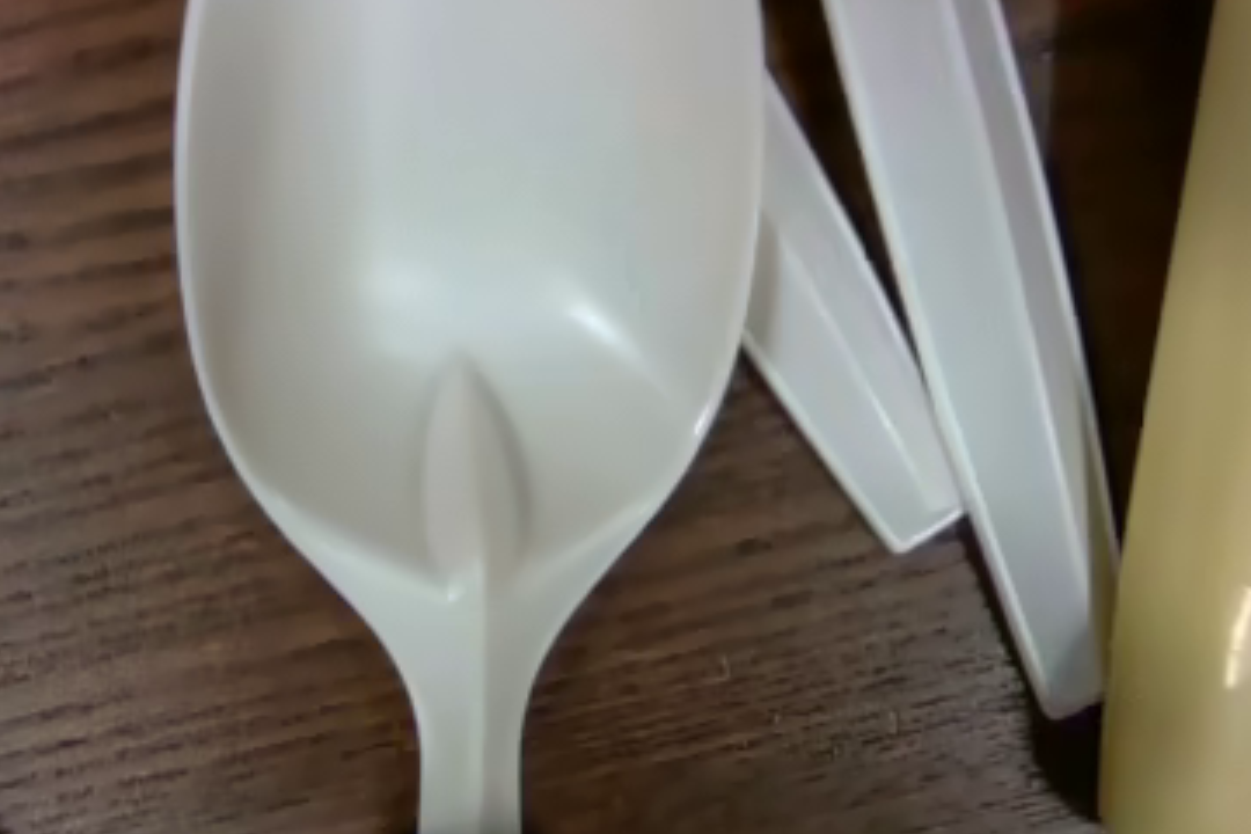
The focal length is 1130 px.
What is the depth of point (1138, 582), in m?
0.082
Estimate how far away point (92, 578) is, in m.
0.089
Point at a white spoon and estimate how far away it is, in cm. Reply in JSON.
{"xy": [470, 112], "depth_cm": 7.3}
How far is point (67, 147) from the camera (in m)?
0.081
